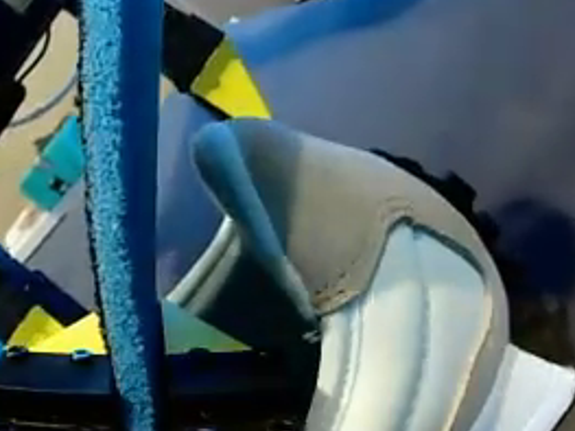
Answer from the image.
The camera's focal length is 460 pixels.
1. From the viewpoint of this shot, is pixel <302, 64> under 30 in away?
Yes
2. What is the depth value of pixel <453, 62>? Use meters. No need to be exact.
That's 0.26 m.
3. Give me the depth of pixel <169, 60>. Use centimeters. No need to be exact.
13 cm.
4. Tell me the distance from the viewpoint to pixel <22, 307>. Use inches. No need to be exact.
5 in or so.
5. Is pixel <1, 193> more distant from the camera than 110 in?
No
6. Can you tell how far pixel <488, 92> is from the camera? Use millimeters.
Depth: 223 mm.
